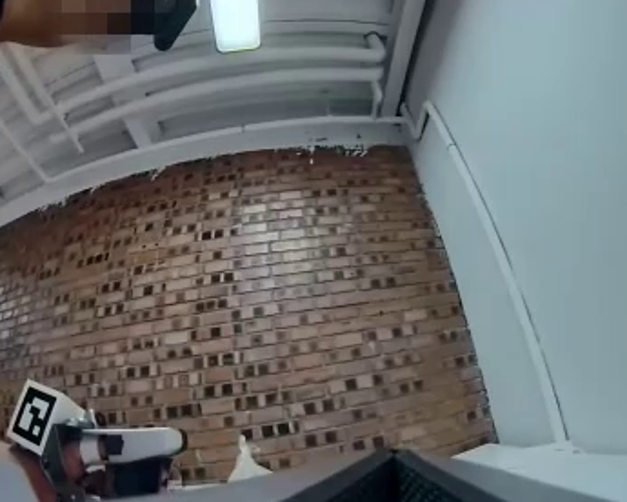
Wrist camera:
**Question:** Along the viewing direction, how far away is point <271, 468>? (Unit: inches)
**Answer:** 32.9 inches from the camera.

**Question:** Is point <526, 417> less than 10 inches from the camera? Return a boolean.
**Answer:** False

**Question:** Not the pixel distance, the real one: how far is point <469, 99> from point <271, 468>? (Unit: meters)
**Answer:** ~1.593 meters

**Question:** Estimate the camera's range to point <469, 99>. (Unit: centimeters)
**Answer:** Depth: 92.9 centimeters.

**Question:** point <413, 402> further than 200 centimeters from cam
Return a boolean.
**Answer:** False

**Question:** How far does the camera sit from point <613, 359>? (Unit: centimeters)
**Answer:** Looks like 33.7 centimeters.

